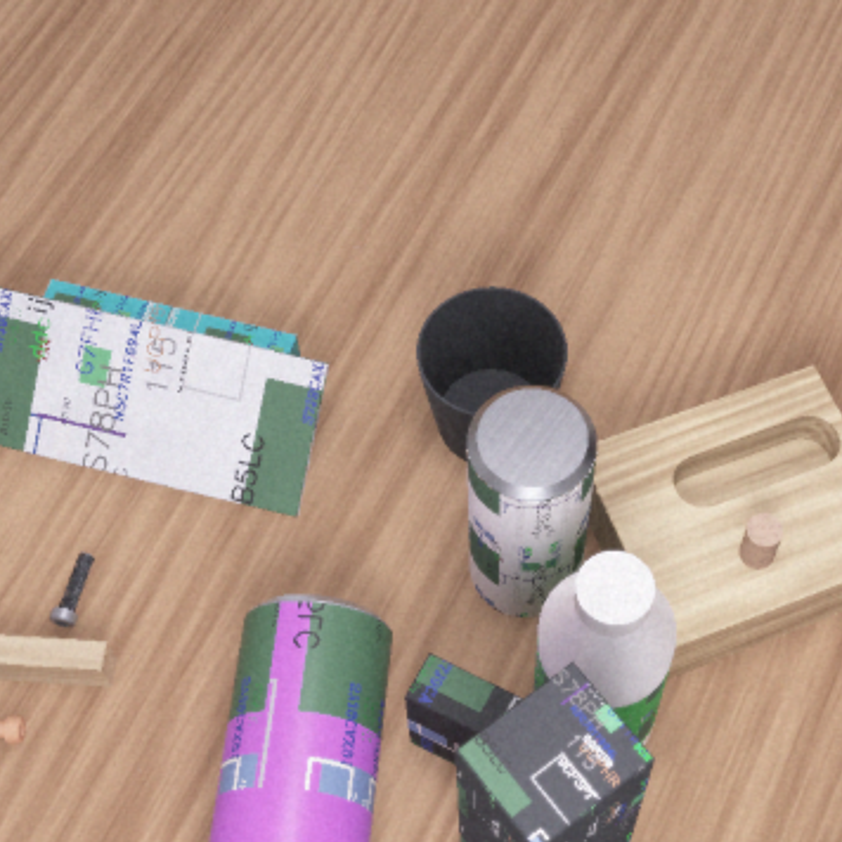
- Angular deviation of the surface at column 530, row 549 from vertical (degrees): 0 deg
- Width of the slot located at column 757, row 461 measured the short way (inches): 1.1 inches
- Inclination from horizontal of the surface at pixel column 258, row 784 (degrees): 21 deg
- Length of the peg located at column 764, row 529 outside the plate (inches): 1.0 inches
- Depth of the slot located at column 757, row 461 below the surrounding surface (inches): 0.9 inches
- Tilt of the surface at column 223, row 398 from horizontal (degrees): 35 deg
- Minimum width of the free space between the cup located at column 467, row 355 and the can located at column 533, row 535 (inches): 0.8 inches
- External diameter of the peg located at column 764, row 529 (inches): 0.6 inches
